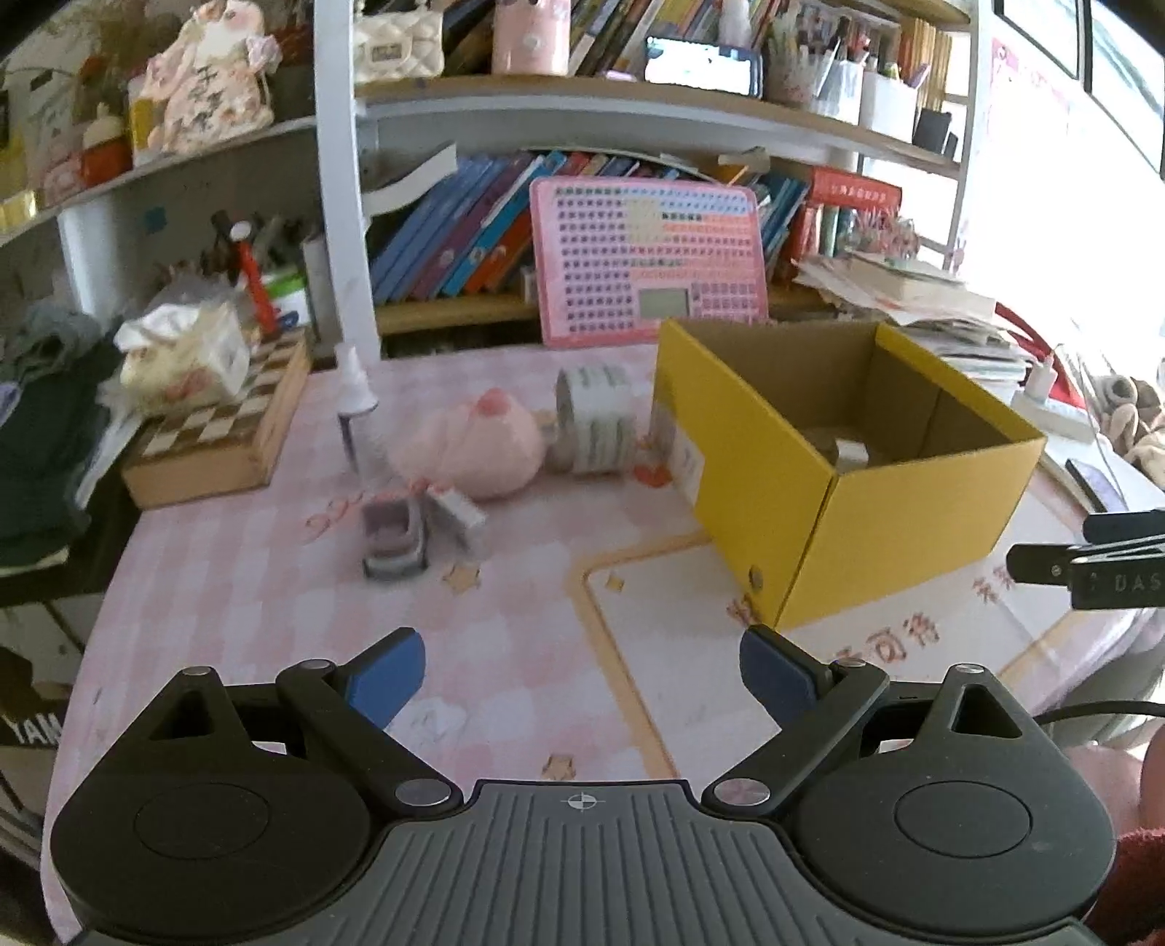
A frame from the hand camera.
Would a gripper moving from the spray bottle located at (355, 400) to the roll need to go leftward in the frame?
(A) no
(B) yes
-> A
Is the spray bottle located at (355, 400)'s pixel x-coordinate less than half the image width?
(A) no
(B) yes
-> B
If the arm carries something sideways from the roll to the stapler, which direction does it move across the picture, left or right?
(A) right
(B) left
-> B
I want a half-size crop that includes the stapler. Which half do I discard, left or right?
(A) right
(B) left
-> A
